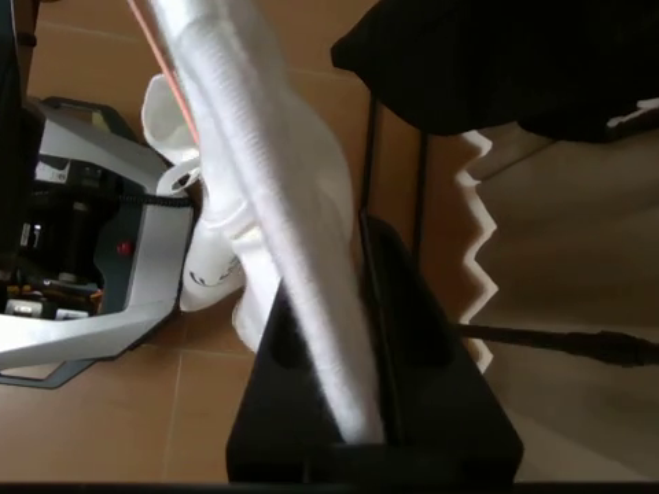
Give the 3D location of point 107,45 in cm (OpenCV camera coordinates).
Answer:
(-57.5, -52.2, 110.9)

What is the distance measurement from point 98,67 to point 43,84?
139 mm

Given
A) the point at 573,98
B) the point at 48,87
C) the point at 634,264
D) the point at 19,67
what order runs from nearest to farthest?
the point at 19,67 → the point at 573,98 → the point at 634,264 → the point at 48,87

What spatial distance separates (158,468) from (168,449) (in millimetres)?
50

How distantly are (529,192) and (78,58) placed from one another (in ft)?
3.87

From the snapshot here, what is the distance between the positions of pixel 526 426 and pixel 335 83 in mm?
1023

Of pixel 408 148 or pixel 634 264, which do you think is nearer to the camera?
pixel 634 264

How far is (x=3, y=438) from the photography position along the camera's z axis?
98.9cm

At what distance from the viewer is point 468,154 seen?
1275mm

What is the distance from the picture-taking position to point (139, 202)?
933 millimetres

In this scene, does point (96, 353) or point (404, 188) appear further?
point (404, 188)

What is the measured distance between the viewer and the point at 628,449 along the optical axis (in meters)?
0.80

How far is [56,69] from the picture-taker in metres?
1.07

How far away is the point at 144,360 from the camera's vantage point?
107.6 cm

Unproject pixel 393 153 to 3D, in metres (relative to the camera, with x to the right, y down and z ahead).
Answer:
(0.175, -0.261, 1.230)

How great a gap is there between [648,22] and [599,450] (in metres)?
0.80

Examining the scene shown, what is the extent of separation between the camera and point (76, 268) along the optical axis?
0.91 m

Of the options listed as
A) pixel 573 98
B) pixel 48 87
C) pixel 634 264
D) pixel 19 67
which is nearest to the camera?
pixel 19 67

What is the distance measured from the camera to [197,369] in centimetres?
110.3

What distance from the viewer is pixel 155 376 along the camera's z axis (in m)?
1.08

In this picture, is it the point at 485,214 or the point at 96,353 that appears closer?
the point at 96,353

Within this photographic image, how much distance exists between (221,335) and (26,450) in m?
0.52

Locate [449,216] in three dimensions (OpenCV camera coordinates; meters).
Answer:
(0.335, -0.087, 1.250)
